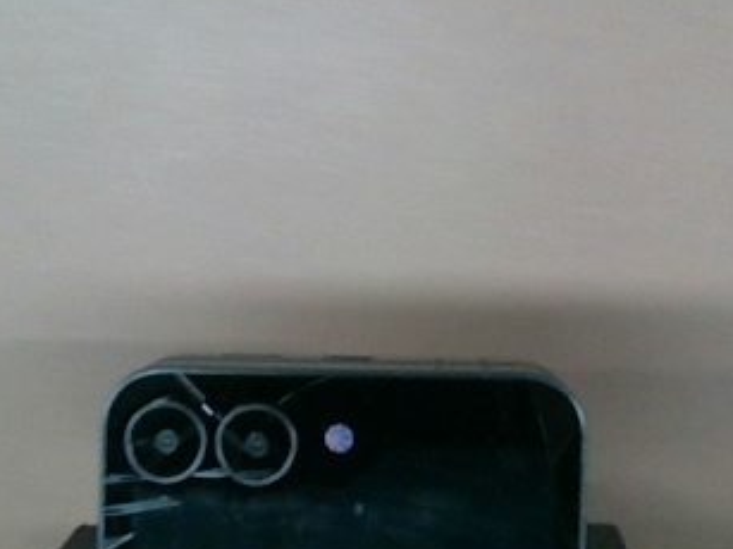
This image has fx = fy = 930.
### What depth would a depth sensor at the camera report for the spot at (165, 156), in cm? A rough figure will do. Digits only.
20

### What distance is the spot at (65, 113) from the camera at, in cm? A rough figure will do. Digits only.
20

### depth from camera for the spot at (182, 414)
Give it in cm. A rough figure will do. Digits only.
14

